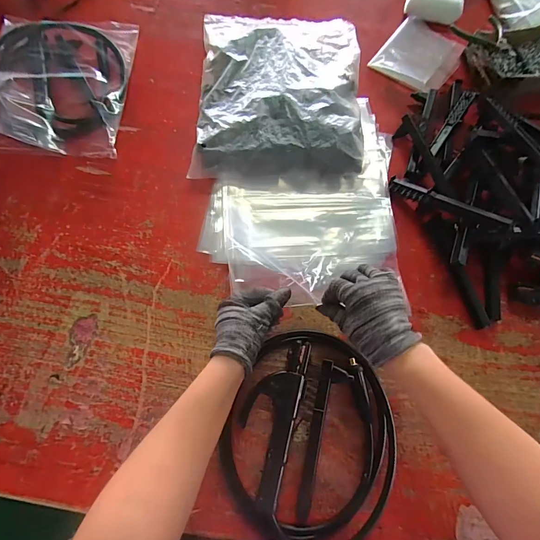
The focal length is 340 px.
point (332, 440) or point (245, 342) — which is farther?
point (332, 440)

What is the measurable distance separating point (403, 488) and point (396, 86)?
661mm

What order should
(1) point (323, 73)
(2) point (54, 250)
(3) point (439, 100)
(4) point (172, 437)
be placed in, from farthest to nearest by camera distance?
(3) point (439, 100), (1) point (323, 73), (2) point (54, 250), (4) point (172, 437)

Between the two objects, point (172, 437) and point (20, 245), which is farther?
point (20, 245)

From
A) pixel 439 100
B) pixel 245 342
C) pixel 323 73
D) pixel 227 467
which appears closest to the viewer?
pixel 245 342

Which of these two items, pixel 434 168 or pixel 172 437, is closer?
pixel 172 437

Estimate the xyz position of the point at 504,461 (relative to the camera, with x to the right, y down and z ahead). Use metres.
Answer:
(0.202, 0.165, 0.289)

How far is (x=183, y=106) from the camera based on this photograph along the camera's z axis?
0.62 meters

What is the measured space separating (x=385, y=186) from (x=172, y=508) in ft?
1.71

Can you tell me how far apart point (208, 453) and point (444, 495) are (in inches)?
12.02

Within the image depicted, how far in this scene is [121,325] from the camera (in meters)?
0.48

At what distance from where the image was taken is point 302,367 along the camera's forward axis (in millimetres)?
441

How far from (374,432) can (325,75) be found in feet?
1.83

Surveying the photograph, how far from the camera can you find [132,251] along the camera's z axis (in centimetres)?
51.7

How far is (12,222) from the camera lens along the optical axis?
534mm

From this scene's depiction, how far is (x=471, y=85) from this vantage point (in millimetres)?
654

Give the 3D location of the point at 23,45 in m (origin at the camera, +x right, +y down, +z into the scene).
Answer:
(-0.462, -0.419, 0.631)

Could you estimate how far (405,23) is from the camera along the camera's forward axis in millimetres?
695

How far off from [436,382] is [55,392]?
1.525ft

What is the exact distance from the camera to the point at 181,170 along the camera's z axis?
0.57 meters

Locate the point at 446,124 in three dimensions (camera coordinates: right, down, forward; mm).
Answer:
(304, -251, 586)

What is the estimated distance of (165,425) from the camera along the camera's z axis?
12.66 inches

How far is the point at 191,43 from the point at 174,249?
438 mm
